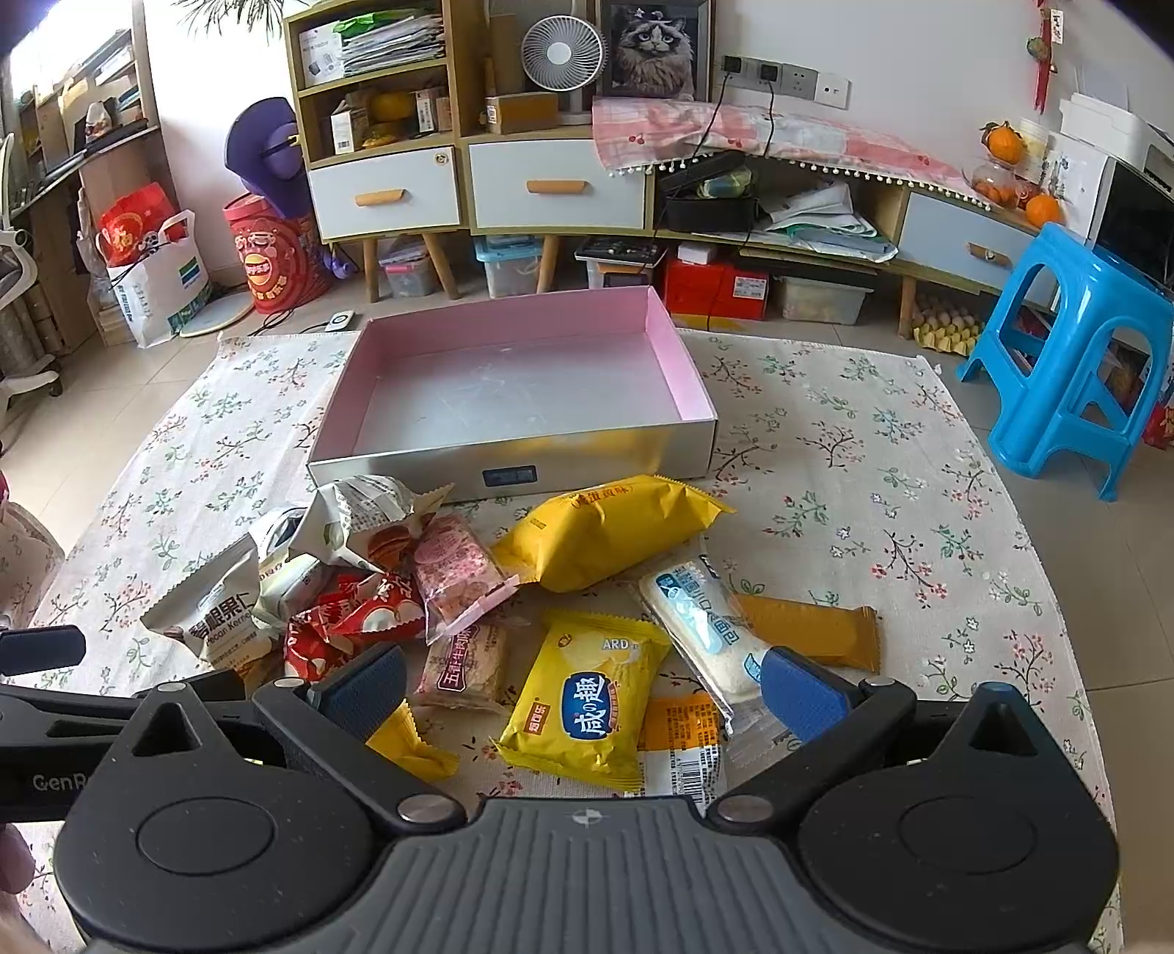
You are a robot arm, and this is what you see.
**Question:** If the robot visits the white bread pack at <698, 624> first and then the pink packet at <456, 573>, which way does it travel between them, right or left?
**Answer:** Left.

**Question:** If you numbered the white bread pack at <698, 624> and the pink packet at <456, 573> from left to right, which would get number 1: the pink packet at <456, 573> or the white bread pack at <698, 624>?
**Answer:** The pink packet.

